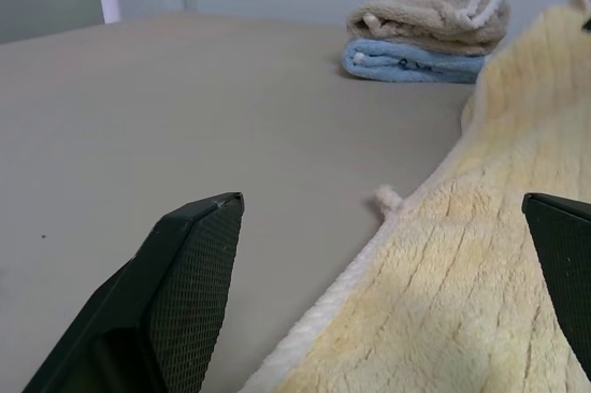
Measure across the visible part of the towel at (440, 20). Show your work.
Real span ~ 15.0 cm
Edges: (371, 38), (507, 3)
Apparent span = sqrt((507 - 371)**2 + (38 - 3)**2) = 140 px
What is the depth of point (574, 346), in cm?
8.2
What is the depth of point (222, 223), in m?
0.090
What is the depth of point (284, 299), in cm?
17.4
